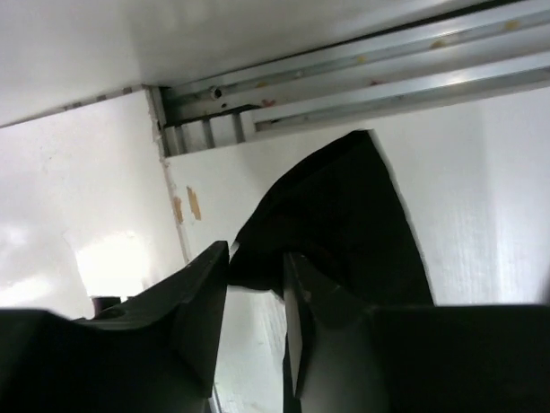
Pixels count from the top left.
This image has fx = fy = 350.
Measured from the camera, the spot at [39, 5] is 5.0 inches away.
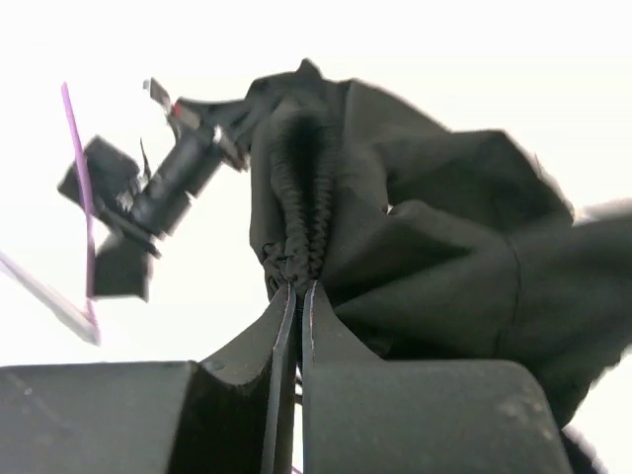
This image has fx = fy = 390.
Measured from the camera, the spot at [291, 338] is 4.0 inches away.
